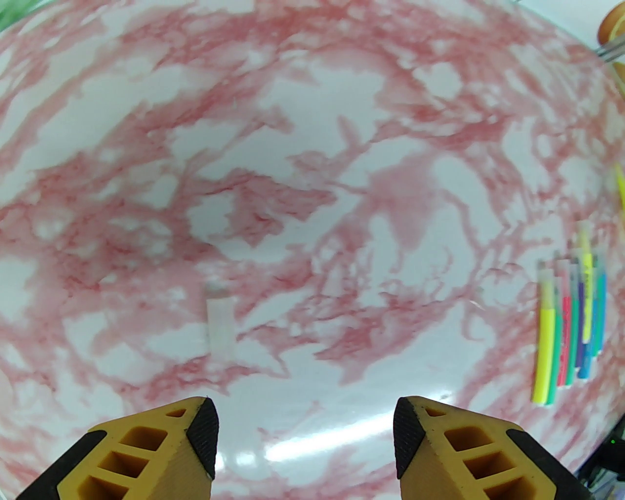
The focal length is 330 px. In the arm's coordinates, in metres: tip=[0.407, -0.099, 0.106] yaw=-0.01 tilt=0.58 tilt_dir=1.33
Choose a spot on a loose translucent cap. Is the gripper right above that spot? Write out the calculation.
Loose translucent cap: pixel (219, 327)
Spot straight below the gripper: (261, 344)
Error right in the image ≈ -0.024 m
Error up in the image ≈ 0.011 m
Image right, in the arm's axes = (cos(yaw), sin(yaw)) = (cos(-0.01), sin(-0.01)) = (1.000, -0.010)
Image up, in the arm's axes = (-sin(yaw), cos(yaw)) = (0.010, 1.000)
Move = error right × image right + error up × image up = -0.024 × (1.000, -0.010) + 0.011 × (0.010, 1.000) = (-0.024, 0.011) m
Goal = tip + move = (0.407, -0.099) + (-0.024, 0.011) = (0.383, -0.088) m
Distance to move = √((-0.024)² + 0.011²) = 0.026 m
Lined up (within 0.02 m)? 0.026 ≥ 0.02, so no
